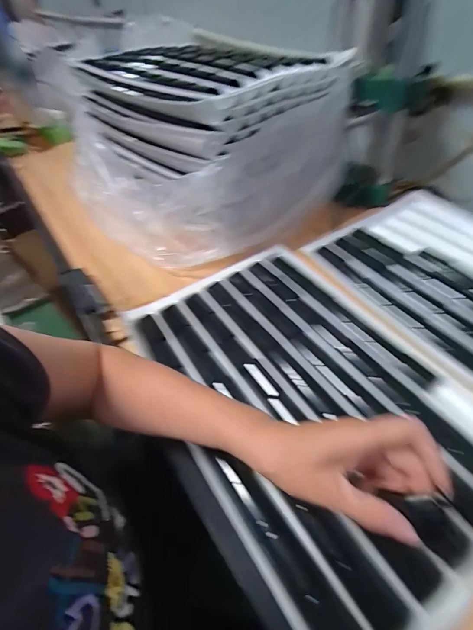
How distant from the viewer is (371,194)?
0.717 meters

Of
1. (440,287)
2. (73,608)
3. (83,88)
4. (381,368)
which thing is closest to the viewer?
(73,608)

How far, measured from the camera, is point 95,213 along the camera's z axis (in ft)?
2.402

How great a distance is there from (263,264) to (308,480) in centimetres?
41.0

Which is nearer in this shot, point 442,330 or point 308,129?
point 442,330

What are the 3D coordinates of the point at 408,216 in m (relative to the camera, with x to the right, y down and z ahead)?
(0.359, -0.206, 0.649)

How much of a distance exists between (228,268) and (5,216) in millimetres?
908

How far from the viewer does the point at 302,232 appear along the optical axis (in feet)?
2.067

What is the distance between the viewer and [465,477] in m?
0.336

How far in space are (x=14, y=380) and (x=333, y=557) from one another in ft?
1.081

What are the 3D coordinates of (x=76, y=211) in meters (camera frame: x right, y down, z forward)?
(-0.408, -0.263, 0.792)

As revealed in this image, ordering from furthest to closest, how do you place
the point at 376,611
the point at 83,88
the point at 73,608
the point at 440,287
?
1. the point at 83,88
2. the point at 440,287
3. the point at 376,611
4. the point at 73,608

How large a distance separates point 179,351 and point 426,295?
1.354ft

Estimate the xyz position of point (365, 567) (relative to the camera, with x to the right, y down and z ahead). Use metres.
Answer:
(0.123, 0.240, 0.295)

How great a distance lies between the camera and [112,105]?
65.3 cm

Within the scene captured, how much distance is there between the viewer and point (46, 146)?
110.6cm

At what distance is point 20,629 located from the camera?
171 mm

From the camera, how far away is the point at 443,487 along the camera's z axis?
0.220 meters

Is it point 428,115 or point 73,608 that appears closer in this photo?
point 73,608

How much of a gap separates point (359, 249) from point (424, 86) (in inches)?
13.48

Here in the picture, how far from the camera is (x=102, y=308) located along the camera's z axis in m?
0.530

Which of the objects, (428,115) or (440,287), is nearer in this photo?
(440,287)

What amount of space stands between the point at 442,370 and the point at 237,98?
0.484m
